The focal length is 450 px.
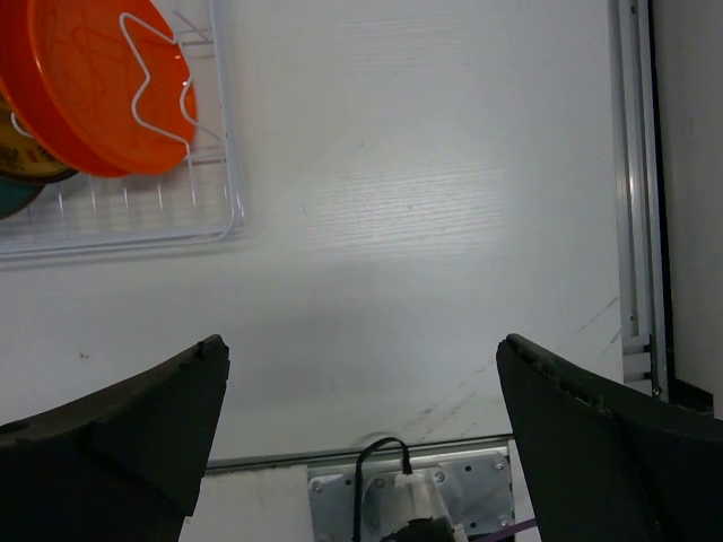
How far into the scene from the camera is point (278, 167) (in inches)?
16.48

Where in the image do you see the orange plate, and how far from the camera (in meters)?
[96,85], 0.311 meters

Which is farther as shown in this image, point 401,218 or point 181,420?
point 401,218

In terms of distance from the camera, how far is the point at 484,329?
440mm

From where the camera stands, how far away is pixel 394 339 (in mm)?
437

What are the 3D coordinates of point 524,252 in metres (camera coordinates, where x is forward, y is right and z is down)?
(0.435, 0.155, -0.021)

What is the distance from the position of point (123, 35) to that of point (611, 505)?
41.2cm

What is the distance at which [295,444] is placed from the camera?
1.451 feet

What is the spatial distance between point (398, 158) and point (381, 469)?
0.991ft

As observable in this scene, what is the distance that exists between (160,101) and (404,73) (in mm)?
218

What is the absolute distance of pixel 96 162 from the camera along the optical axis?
0.319 metres

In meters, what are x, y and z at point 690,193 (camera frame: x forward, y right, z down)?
(0.442, 0.325, -0.081)

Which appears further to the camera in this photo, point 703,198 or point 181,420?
point 703,198

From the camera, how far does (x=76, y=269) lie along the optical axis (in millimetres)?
419

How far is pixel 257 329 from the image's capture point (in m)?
0.431

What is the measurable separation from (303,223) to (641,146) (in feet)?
1.143

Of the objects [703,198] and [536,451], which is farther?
[703,198]

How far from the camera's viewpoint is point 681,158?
44.7 cm
